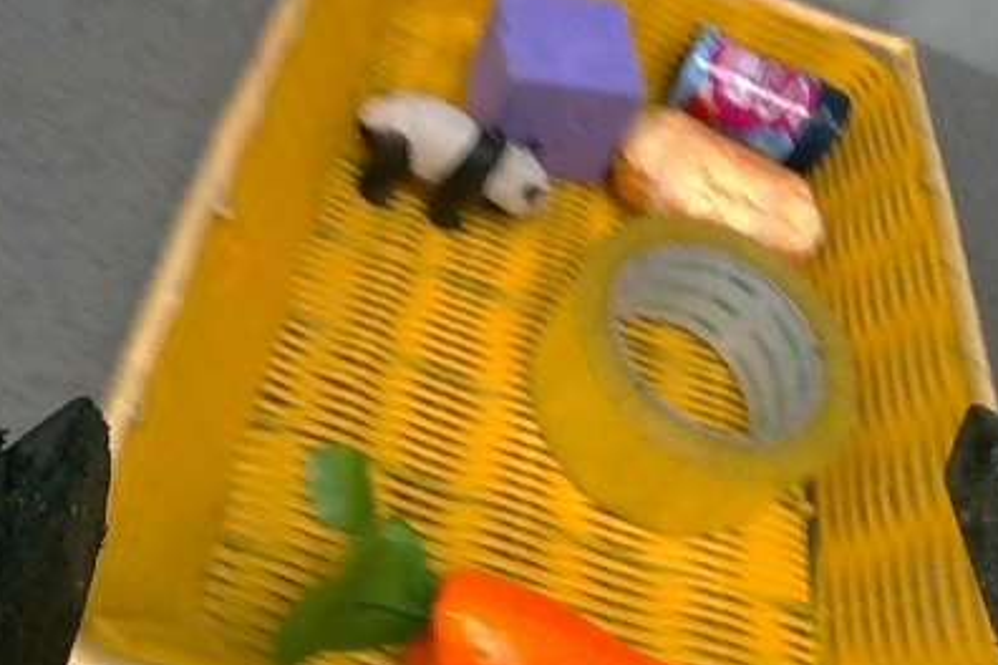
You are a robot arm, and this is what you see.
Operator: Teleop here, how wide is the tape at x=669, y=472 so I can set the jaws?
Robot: roughly 12.0 centimeters
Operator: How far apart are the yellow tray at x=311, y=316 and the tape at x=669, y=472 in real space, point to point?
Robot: roughly 13.9 centimeters
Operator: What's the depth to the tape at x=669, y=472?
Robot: roughly 33.2 centimeters
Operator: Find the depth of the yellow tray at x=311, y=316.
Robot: roughly 37.5 centimeters
